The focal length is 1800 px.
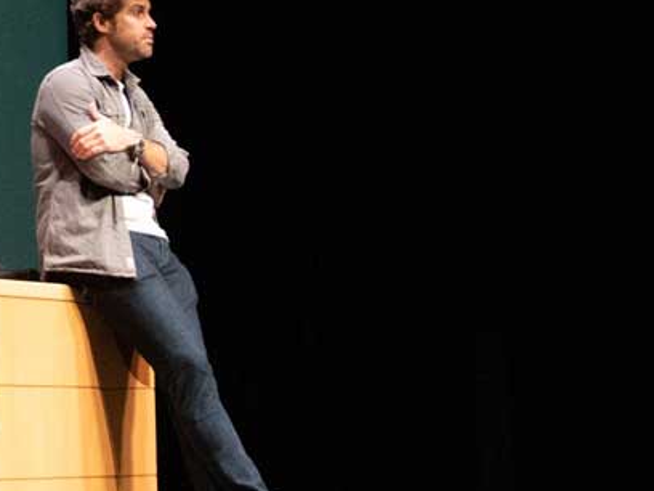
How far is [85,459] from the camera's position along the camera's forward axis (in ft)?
14.6

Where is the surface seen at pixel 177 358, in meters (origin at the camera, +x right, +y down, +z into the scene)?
(-0.35, 0.27, 4.24)

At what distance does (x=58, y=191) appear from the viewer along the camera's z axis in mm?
4259

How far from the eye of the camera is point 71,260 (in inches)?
167

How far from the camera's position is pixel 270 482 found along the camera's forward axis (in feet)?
23.2

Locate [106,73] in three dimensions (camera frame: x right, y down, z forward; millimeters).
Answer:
(-539, -421, 4358)

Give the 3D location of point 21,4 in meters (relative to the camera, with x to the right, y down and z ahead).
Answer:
(-1.33, -1.05, 7.73)

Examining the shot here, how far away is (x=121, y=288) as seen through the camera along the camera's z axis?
4291 millimetres

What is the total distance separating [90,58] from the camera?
4.36m

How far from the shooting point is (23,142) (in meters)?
7.65

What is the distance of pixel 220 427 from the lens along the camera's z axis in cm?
420

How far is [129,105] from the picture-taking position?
4.43 metres
